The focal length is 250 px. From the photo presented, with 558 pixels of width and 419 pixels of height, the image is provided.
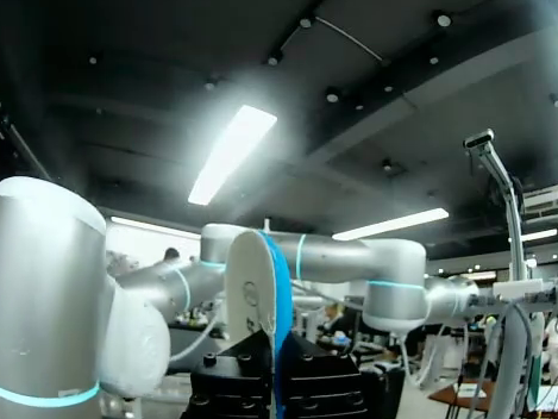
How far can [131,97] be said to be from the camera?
234.6cm

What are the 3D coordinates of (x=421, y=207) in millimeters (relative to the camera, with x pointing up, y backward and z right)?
(117, -4523, 2882)

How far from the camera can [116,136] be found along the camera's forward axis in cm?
329.9

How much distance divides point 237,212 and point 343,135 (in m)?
3.280

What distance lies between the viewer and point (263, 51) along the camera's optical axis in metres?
2.028

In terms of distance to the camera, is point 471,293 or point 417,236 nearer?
point 471,293

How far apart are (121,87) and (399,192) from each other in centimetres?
449.1

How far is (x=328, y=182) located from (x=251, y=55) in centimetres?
248.8

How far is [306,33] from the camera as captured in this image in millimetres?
1790

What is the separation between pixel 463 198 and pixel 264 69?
4.059m

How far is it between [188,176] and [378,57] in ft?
12.088

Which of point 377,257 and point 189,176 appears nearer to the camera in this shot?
point 377,257

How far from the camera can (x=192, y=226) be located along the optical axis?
5763mm

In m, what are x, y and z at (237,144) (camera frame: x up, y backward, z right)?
(0.567, -2.114, -0.355)

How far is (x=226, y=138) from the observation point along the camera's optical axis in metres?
2.049

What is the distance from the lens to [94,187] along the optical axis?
485.0 centimetres

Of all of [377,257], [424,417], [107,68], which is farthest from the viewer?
[107,68]

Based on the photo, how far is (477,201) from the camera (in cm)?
377.7

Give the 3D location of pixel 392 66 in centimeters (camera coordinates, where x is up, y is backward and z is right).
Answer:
(138.4, -191.8, 104.5)

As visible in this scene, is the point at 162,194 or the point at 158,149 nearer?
the point at 158,149

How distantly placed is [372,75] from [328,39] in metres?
0.574

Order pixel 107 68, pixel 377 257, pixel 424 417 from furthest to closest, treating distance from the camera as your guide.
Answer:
pixel 107 68
pixel 424 417
pixel 377 257

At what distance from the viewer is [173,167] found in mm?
4125
